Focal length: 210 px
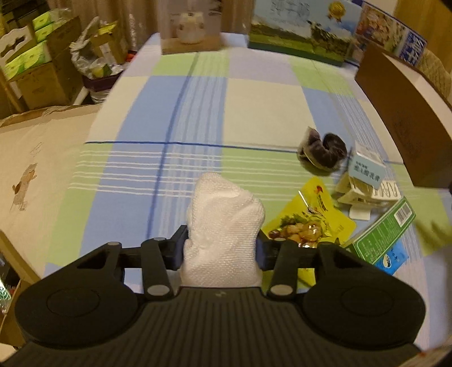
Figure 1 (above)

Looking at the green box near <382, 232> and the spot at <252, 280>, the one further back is the green box near <382, 232>.
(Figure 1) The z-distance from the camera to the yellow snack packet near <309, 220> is 7.7 inches.
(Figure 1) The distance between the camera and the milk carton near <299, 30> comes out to 15.3 inches.
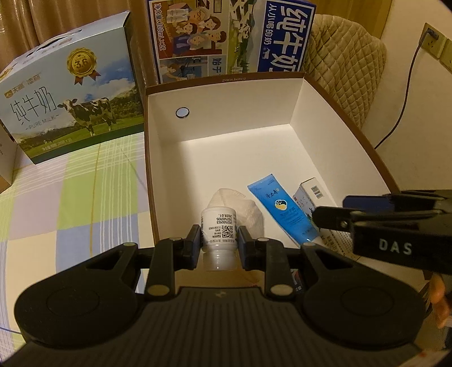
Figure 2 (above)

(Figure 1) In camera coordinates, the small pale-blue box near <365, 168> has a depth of 6.8 inches.
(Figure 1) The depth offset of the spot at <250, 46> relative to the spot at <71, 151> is -5.4 inches.
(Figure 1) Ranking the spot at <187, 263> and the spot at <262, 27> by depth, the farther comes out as the spot at <262, 27>.
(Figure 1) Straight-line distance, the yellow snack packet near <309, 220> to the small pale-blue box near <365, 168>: 3.1 inches.
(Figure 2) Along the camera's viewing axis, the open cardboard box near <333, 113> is 9.9 inches out.
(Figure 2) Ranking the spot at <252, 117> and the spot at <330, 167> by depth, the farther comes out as the spot at <252, 117>.
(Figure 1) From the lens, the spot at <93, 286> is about 2.1 inches away.
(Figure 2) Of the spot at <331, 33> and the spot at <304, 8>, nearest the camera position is the spot at <304, 8>.
